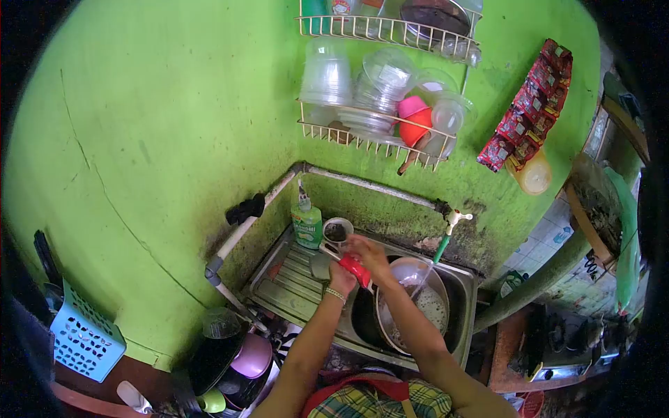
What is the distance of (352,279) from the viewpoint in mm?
519

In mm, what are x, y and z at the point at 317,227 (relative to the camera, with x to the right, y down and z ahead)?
(-34, 36, 651)

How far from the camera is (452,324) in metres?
0.580

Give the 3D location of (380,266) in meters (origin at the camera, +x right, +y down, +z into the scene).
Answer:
(0.111, 0.111, 0.446)

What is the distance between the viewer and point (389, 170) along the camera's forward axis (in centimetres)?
57.1

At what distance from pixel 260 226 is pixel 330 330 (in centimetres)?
37.5

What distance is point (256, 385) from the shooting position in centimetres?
42.5

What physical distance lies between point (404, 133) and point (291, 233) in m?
0.522

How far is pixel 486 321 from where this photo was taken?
2.456ft

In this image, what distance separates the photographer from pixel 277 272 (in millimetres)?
679

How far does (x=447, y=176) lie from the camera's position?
0.494 meters

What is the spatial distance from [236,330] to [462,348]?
2.193 feet

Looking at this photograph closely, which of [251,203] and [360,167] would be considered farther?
[360,167]

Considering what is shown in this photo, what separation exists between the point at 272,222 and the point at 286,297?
0.833 feet

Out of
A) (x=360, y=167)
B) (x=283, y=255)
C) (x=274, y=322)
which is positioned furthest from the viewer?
(x=274, y=322)

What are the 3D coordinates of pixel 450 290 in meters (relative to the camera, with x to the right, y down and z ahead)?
(0.444, 0.275, 0.657)

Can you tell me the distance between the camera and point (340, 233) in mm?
760

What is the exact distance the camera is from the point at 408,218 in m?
0.655

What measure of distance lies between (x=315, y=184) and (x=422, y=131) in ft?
1.442

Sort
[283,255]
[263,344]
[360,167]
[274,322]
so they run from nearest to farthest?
[263,344]
[360,167]
[283,255]
[274,322]

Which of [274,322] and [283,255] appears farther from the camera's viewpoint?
[274,322]

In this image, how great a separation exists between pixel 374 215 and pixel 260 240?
387mm
